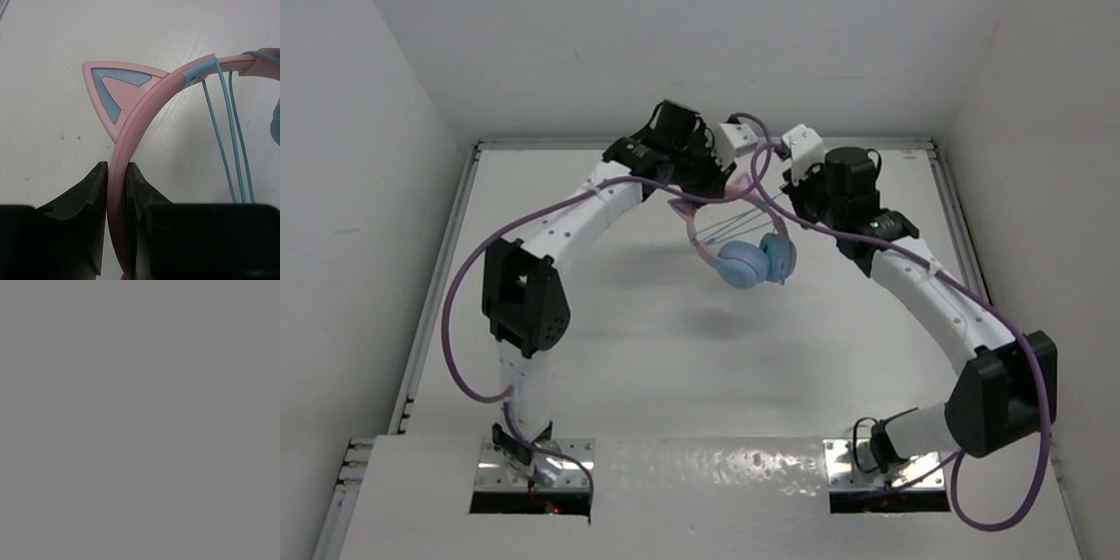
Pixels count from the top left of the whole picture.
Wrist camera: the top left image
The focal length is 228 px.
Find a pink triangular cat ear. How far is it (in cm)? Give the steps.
Position in the image: (113, 87)
Endpoints: (84, 63), (136, 103)
Apparent size = sqrt((136 - 84)^2 + (103 - 63)^2) = 66 px
Physical size ≈ 3.9 cm
Depth = focal length * physical size / apparent size = 228 * 3.9 / 66 = 13.5 cm
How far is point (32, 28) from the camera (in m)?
0.363
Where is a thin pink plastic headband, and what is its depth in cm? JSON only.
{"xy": [142, 111], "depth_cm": 12.9}
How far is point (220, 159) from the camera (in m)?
0.330
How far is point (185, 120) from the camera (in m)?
0.337
